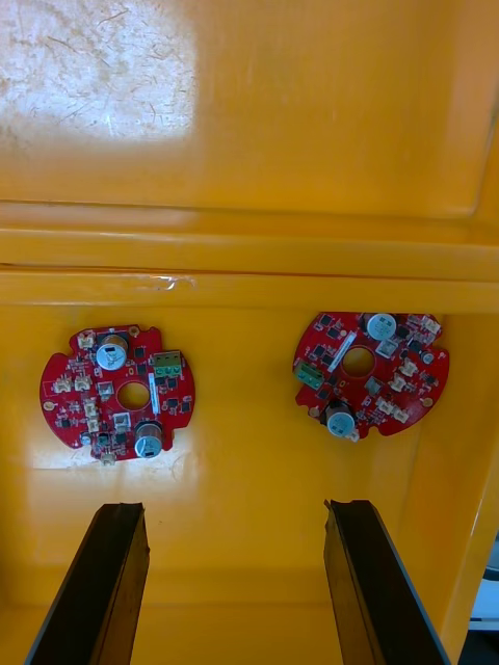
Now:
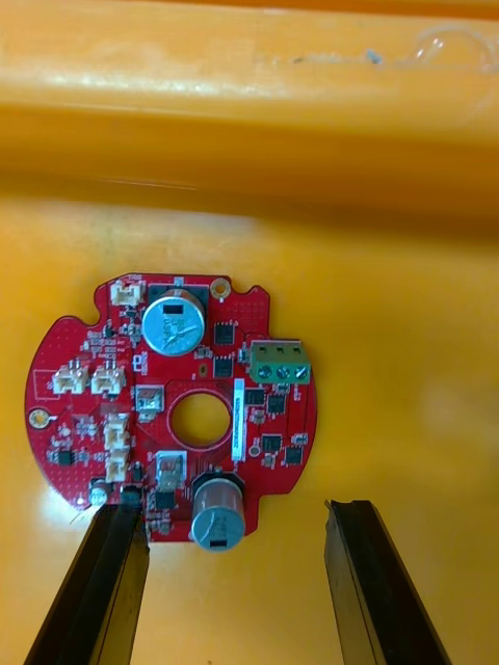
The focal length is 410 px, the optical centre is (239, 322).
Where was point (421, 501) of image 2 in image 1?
[254, 422]
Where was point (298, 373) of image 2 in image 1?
[176, 370]
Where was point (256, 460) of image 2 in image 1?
[166, 412]
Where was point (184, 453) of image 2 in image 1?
[127, 413]
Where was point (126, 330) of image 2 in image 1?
[88, 357]
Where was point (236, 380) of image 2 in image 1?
[149, 374]
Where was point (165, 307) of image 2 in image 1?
[106, 348]
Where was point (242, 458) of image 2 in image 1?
[159, 412]
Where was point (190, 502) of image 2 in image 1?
[134, 437]
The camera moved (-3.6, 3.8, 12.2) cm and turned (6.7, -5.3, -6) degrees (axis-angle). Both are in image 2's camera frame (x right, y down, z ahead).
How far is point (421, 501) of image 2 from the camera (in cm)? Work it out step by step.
Match in image 1: (254, 422)
Lens distortion: small
Without the rotation = (254, 422) rotated by (-6.7, 5.3, 6) degrees = (280, 478)
Disparity in x = 280 − 421 = -141 px
Pixels from centre = 280 − 239 = 41 px
Depth = (focal length × move right − pixels from centre × move ahead) ÷ disparity = (410 × (-3.6) − 41 × 12.2) ÷ (-141) = (-1476 − 500.2) ÷ (-141) = -1976.2 ÷ (-141) = 14.0 cm
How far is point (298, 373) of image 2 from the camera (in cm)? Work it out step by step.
Match in image 1: (176, 370)
Lens distortion: small
Without the rotation = (176, 370) rotated by (-6.7, 5.3, 6) degrees = (206, 414)
Disparity in x = 206 − 298 = -92 px
Pixels from centre = 206 − 239 = -33 px
Depth = (focal length × move right − pixels from centre × move ahead) ÷ disparity = (410 × (-3.6) − (-33) × 12.2) ÷ (-92) = (-1476 − (-402.6)) ÷ (-92) = -1073.4 ÷ (-92) = 11.7 cm
